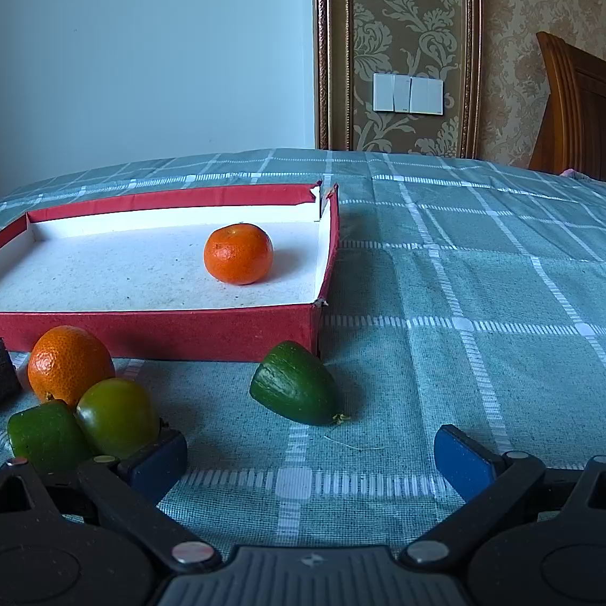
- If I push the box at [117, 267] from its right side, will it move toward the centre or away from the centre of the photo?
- away from the centre
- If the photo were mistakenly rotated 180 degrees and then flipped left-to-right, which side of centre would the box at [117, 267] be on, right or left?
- left
